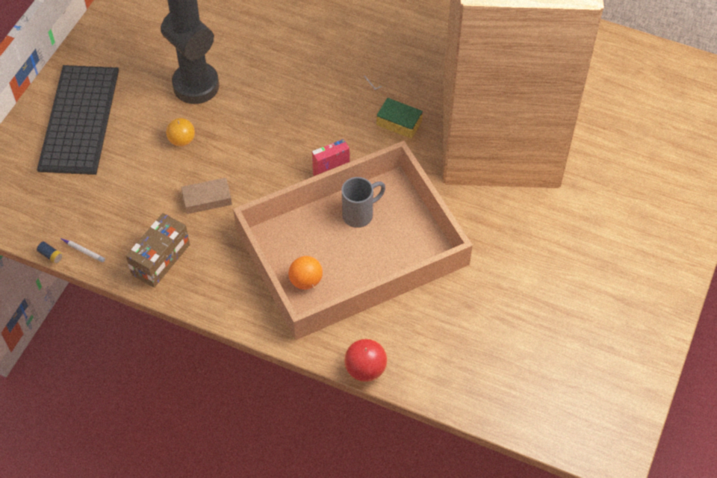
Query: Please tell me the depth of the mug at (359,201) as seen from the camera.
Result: ~2.62 metres
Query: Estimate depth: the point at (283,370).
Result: ~3.22 metres
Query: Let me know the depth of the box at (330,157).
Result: ~2.60 metres
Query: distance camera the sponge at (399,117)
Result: ~2.71 metres
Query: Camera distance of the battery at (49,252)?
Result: ~2.54 metres
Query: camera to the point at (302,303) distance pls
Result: ~2.50 metres
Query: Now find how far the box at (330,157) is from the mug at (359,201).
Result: ~0.11 metres
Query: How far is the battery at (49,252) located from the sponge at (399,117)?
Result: ~0.81 metres
